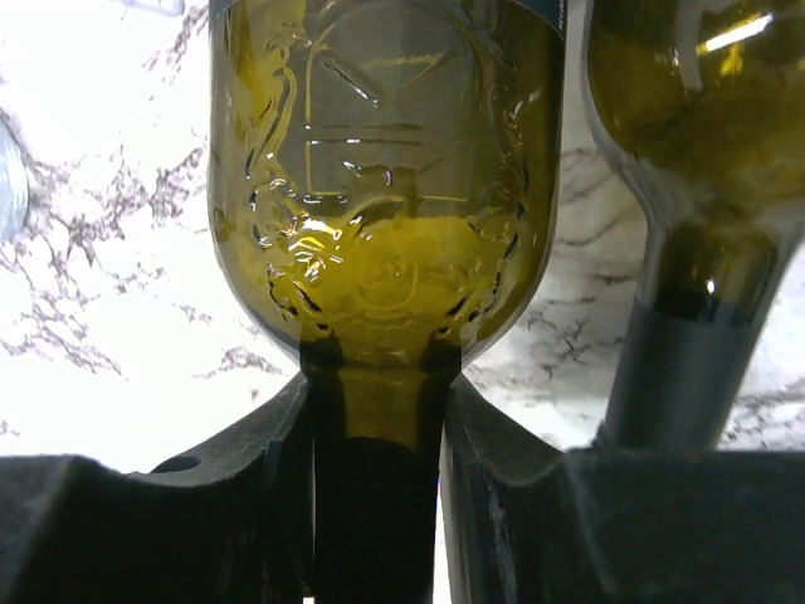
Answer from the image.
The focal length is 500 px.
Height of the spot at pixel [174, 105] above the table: 0.0cm
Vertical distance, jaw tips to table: 5.5cm
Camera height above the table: 17.5cm
